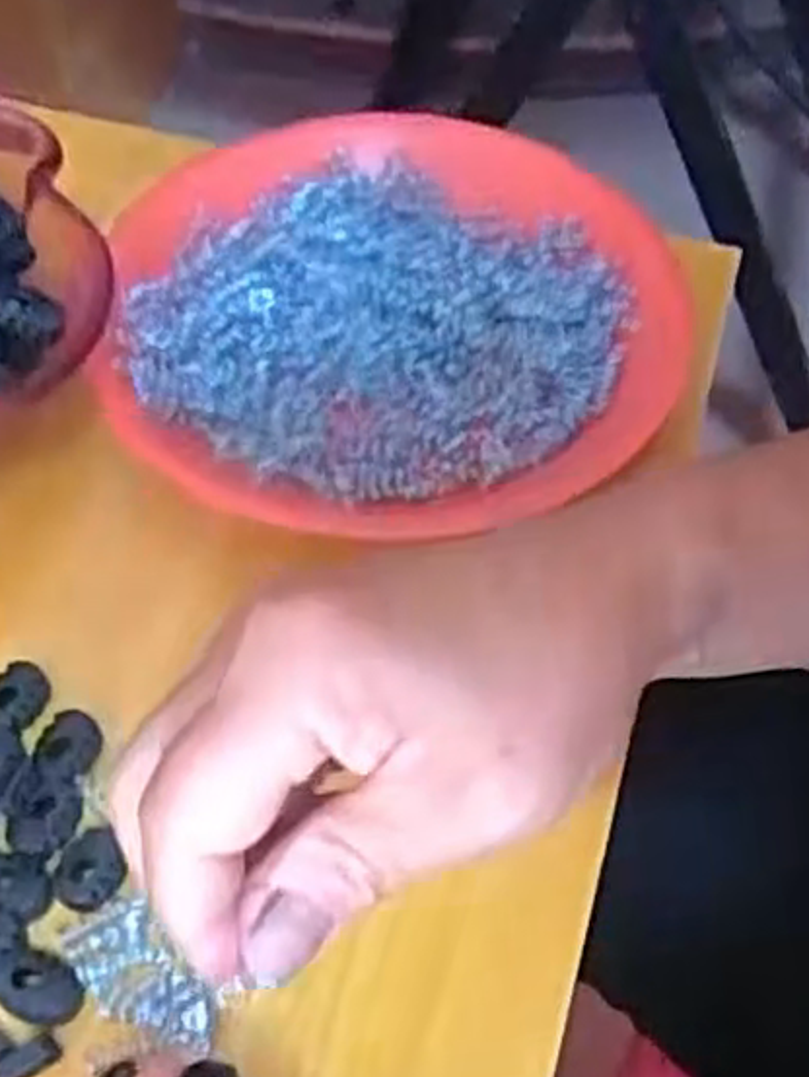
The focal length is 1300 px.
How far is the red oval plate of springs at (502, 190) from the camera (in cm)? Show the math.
Edge pixels: (95, 350), (697, 350)
Real span ≈ 20.6 cm
Apparent span = 697 - 95 = 602 px
Depth = focal length × real span / apparent span = 1300 × 20.6 / 602 = 44.5 cm
